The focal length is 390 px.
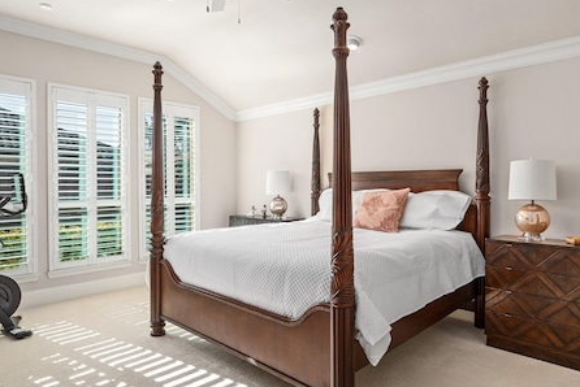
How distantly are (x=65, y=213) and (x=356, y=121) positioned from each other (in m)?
3.51

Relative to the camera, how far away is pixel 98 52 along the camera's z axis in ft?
15.0

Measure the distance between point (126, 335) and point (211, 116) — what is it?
341 cm

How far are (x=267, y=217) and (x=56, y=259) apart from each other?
8.59ft

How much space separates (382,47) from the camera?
390cm

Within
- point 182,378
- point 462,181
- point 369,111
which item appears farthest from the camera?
point 369,111

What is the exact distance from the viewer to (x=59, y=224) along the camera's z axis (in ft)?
14.2

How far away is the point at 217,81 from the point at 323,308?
409 cm

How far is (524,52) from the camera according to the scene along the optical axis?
351 cm

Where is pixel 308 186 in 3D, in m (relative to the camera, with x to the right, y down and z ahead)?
(0.25, -0.10, 5.33)

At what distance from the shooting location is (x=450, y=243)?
127 inches

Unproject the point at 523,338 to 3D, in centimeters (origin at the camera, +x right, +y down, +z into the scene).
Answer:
(174, 108, 296)

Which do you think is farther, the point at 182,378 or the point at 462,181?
the point at 462,181

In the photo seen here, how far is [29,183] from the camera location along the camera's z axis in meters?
4.07

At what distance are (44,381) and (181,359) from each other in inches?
34.3

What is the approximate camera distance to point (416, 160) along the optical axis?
4.26m

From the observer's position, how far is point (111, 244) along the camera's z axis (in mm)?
4715

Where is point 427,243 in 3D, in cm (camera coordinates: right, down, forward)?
(104, 38, 300)

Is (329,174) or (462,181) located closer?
(462,181)

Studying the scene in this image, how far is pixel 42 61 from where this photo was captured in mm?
4166

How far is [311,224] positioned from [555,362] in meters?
2.32

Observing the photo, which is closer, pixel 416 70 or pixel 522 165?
pixel 522 165

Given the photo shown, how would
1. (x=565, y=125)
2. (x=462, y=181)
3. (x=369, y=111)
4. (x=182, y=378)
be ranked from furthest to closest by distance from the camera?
(x=369, y=111)
(x=462, y=181)
(x=565, y=125)
(x=182, y=378)
